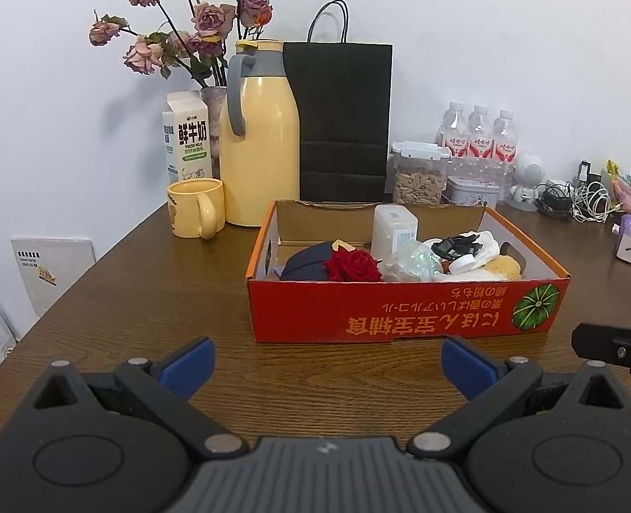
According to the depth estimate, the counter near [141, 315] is 37 centimeters from the camera.
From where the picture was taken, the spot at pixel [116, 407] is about 8 centimeters away.
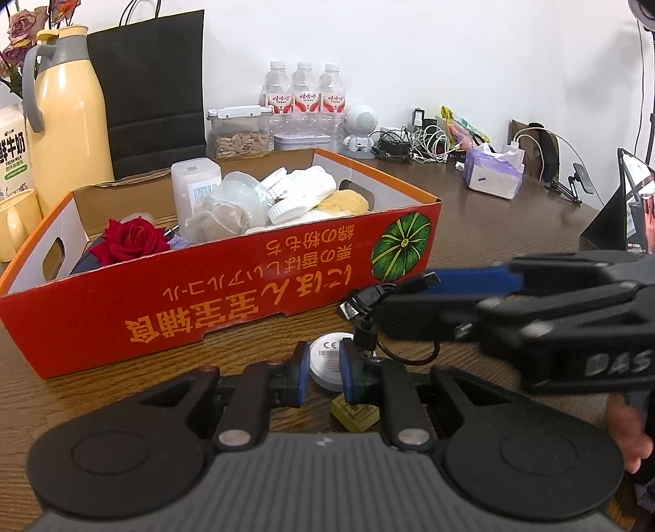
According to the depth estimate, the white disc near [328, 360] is 16 centimeters from the camera.
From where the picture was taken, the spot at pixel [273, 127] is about 59 centimeters away.
